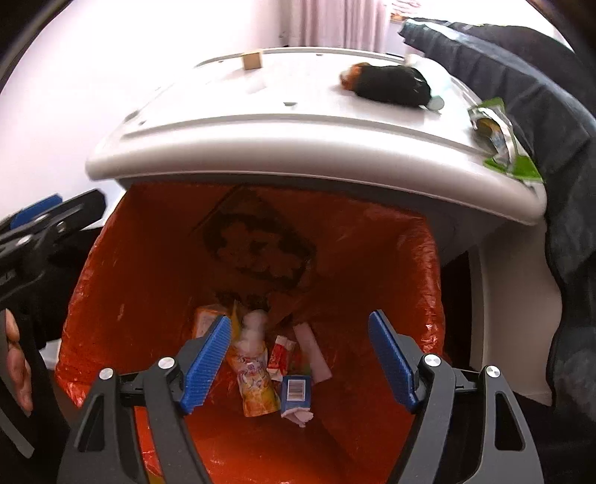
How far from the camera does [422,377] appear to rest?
0.213 ft

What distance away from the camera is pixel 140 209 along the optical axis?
25.3 centimetres

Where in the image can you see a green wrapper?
[495,138]

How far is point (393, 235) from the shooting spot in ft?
0.657

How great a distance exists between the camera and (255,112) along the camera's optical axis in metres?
0.201

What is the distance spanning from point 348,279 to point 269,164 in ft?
0.507

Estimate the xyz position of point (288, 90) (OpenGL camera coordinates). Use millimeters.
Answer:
(-15, 208, -230)

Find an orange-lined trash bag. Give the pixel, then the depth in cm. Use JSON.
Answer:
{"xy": [149, 261], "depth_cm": 28.6}

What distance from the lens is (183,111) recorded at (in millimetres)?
227

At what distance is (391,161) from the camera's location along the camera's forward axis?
5.97 inches

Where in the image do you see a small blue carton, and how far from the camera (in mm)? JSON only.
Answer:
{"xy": [296, 389], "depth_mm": 332}

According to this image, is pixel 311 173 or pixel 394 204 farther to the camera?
pixel 394 204

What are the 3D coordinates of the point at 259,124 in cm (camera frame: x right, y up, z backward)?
(-3.9, 12.6, -18.8)

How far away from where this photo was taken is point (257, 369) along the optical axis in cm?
36.5

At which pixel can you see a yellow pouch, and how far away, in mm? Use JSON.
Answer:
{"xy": [255, 384], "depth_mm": 350}

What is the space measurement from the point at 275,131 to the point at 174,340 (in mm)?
380

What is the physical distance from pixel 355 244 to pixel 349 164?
84 millimetres

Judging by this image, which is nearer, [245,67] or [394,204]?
[394,204]

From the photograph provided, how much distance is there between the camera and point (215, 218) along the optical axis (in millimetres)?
258

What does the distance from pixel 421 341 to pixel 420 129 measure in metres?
0.197

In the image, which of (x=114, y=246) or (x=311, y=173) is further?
(x=114, y=246)
